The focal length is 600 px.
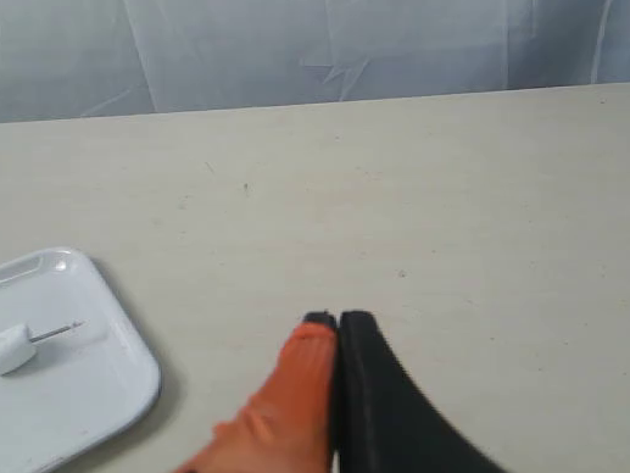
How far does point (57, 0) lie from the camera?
0.758 m

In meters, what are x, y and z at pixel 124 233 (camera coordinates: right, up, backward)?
(-0.152, 0.003, -0.491)

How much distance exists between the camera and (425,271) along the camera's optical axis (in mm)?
418

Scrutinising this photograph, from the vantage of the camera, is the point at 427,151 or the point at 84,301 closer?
the point at 84,301

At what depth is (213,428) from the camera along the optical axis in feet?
1.086

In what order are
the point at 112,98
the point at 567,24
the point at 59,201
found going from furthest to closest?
the point at 112,98 > the point at 567,24 > the point at 59,201

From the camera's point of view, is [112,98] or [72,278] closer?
[72,278]

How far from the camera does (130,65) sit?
2.633 feet

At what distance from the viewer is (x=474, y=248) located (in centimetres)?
43.5

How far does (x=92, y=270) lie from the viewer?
0.445 m

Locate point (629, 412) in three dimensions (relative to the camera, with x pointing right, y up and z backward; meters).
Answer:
(0.163, -0.091, -0.314)

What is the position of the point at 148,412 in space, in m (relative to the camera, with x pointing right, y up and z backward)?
(-0.091, -0.096, -0.344)

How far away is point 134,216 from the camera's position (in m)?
0.510

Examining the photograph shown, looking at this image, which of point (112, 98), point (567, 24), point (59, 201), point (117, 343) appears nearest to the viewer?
point (117, 343)

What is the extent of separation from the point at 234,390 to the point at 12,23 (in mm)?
658

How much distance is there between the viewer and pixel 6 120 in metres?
0.865

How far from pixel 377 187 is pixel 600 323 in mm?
215

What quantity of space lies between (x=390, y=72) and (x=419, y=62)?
1.56 inches

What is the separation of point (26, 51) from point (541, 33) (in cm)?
67.0

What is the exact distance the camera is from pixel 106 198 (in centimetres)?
53.9

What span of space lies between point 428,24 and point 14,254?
52.9 cm

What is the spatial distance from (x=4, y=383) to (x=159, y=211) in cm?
18.6

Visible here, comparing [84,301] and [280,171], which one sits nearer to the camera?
[84,301]
